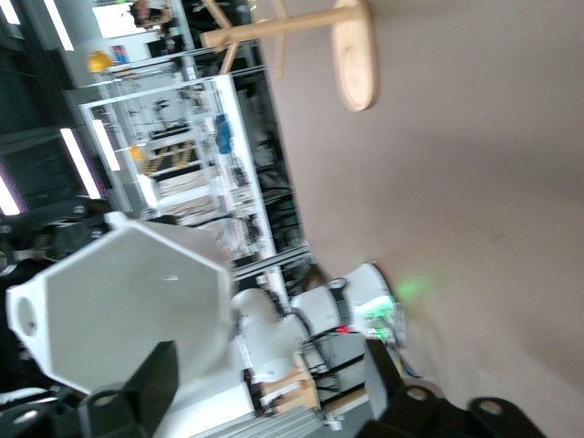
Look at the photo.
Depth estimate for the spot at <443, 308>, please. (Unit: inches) 29.9in from the camera.
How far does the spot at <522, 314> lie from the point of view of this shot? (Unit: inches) The depth is 21.3in.
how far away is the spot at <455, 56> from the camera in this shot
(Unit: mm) The depth is 510mm.
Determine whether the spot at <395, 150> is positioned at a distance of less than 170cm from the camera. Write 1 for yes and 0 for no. 1
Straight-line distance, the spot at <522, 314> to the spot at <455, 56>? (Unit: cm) Just about 40.3cm.
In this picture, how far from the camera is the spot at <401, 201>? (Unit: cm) 78.6cm or so.
